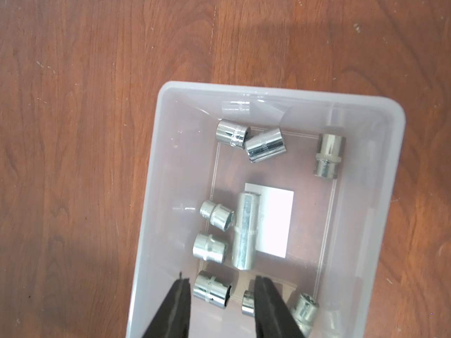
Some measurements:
Q: Is the long chrome socket seen at (246, 228) left or right of the robot hand?
A: Right.
Q: What's the fingertip-to-target distance if the target is the storage box seen at (199, 169)? Round it.
A: 9 cm.
Q: How far must you still advance to be level with the long chrome socket seen at (246, 228)? Round it.
A: 8 cm.
